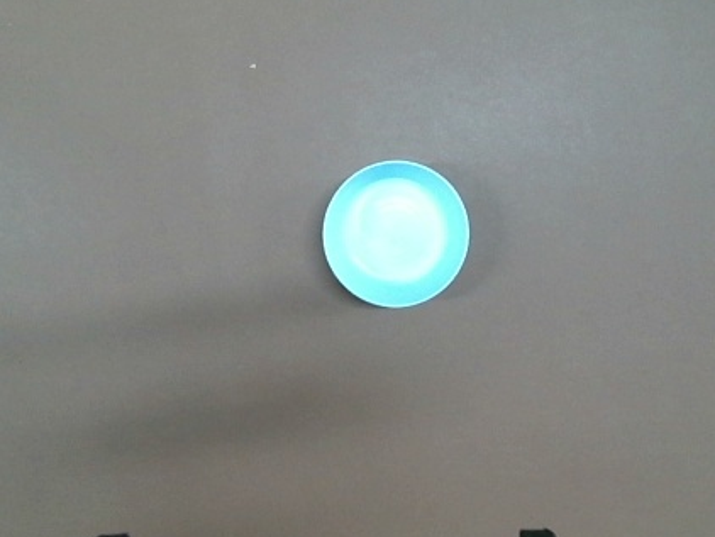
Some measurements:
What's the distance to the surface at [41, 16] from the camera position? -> about 570 mm
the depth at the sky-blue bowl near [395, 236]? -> about 575 mm
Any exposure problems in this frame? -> Yes, the middle of the round object is overexposed and washed out to near white.
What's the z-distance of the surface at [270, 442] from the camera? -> about 606 mm
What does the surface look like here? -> It's a plain, mostly bare grey-brown surface with some soft shadows.
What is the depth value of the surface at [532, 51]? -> about 558 mm
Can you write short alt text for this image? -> Top-down view of a light blue bowl on a plain grey-brown surface.
